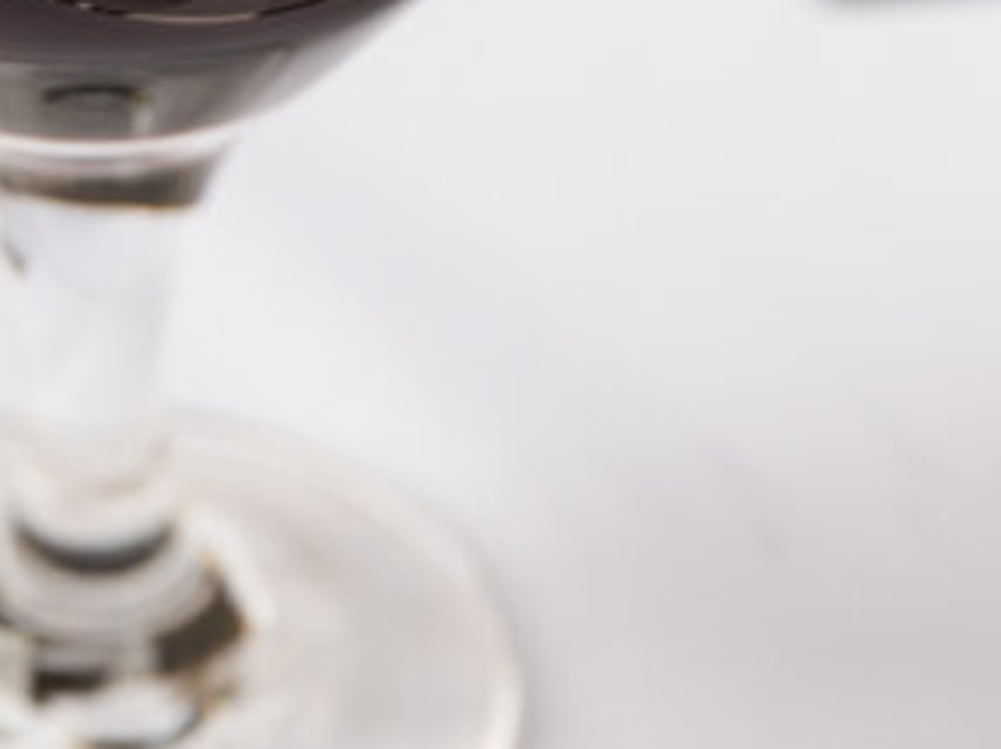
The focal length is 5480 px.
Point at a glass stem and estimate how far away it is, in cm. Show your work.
Position in the image: (92, 495)
Endpoints: (85, 201), (99, 747)
Span in pixels = √((99 − 85)² + (747 − 201)²) = 546 px
Actual span ≈ 4.4 cm
Distance from the camera = focal length × actual span / span in pixels = 5480 × 4.4 / 546 = 44.2 cm
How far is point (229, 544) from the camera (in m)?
0.457
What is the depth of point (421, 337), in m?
0.464
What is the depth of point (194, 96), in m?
0.388
